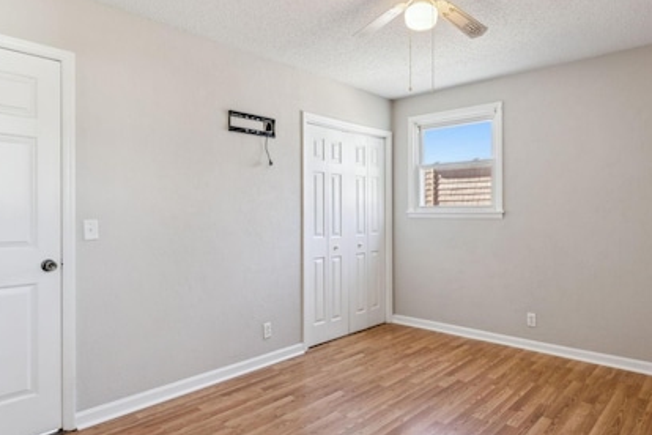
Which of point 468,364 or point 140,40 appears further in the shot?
point 468,364

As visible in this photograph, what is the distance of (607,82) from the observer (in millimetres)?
3349

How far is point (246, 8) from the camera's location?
2.77 meters

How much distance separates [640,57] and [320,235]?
294cm

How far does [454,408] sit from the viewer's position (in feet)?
8.87

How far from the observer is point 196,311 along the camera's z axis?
3.17m

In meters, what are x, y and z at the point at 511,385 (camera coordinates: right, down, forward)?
(1.33, 1.20, 3.03)

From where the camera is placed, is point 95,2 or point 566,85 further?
point 566,85

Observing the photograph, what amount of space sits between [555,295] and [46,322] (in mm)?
3693

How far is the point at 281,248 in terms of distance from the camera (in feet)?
12.3

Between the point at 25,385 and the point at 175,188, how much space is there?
1387 mm

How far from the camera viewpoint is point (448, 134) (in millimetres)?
4493

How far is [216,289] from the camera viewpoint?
129 inches

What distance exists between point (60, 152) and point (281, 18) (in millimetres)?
1544

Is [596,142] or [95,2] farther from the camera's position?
[596,142]

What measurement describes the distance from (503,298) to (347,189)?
1807mm

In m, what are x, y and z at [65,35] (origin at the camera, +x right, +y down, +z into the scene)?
(-1.47, -1.03, 2.61)

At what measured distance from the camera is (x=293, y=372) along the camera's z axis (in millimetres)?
3396

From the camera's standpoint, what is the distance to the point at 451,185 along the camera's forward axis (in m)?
4.45

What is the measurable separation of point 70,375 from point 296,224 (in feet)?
6.38

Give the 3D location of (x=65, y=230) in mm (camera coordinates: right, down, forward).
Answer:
(-1464, 77, 2590)
